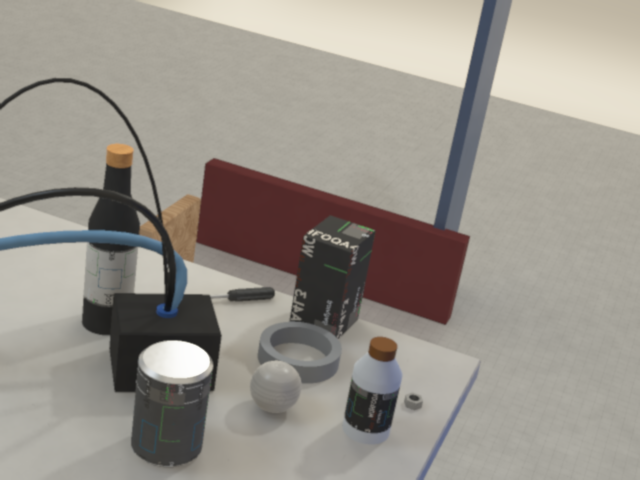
Input: For this image, determine the depth of the bottle @ <373, 393>.
Output: 1.15 meters
Input: Is it the case that the box @ <332, 275> is closer to the camera than the can @ <171, 403>?
Output: no
Input: Does the spot at pixel <268, 433> or the spot at pixel <41, 70> sit farther from the camera?
Output: the spot at pixel <41, 70>
Input: camera to the spot at pixel <229, 232> distance pls
Output: 3.56 meters
Input: How far is it from the bottle @ <373, 393> over to the box @ <332, 275>?
Output: 0.21 meters
